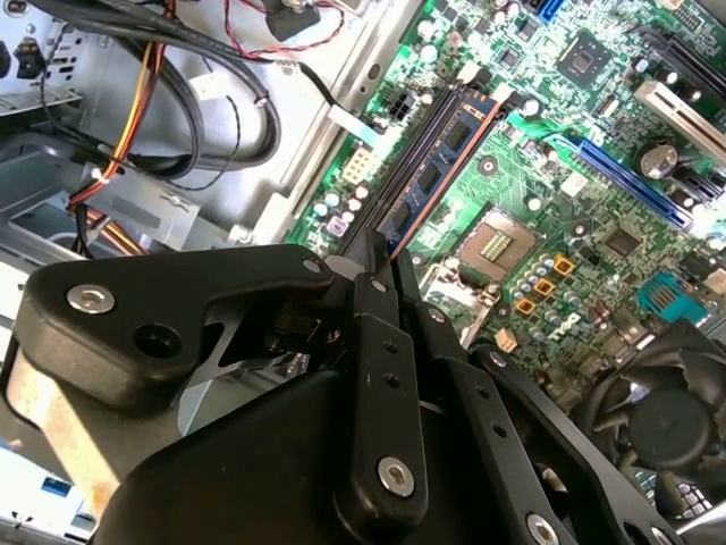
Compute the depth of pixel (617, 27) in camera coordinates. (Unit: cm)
Around 23.3 centimetres.

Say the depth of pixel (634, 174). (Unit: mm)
267 millimetres or so.

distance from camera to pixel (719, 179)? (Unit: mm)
It's 263 millimetres away.

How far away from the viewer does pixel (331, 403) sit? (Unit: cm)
I'd estimate 8.0 centimetres.

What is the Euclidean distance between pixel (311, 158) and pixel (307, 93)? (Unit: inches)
Somewhere around 1.5 inches.

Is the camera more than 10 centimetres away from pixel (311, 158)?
Yes

